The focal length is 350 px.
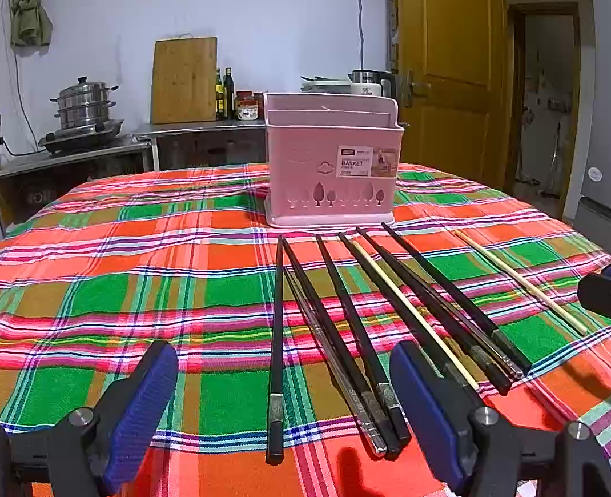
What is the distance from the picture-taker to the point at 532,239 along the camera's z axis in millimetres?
348

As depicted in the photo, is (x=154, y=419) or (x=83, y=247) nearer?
(x=154, y=419)

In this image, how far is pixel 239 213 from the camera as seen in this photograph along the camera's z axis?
39.7cm

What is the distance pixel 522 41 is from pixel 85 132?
3.733 m

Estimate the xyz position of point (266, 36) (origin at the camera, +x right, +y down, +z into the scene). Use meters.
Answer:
(-0.185, -1.099, 1.572)

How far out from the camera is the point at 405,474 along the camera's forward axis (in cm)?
12.7

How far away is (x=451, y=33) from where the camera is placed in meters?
1.498

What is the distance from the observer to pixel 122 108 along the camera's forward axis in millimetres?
1489

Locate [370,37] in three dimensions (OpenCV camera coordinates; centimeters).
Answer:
(39.0, -120.3, 172.9)

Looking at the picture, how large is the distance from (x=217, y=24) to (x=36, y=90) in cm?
100.4

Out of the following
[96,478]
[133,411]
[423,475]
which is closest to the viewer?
[96,478]

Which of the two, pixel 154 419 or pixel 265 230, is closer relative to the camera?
pixel 154 419

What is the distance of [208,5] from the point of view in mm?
1414

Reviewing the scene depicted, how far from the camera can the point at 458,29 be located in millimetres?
1496

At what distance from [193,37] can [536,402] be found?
183.1 cm

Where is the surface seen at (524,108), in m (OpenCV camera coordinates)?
(2.310, -1.451, 2.939)

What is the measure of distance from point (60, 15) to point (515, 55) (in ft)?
11.988

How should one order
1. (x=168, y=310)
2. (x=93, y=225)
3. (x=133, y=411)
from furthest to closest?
1. (x=93, y=225)
2. (x=168, y=310)
3. (x=133, y=411)

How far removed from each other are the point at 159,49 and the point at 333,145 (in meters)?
1.570

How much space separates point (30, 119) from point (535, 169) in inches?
175.15

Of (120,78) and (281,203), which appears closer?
(281,203)

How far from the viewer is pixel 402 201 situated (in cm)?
46.0

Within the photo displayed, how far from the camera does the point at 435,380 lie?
8.6cm
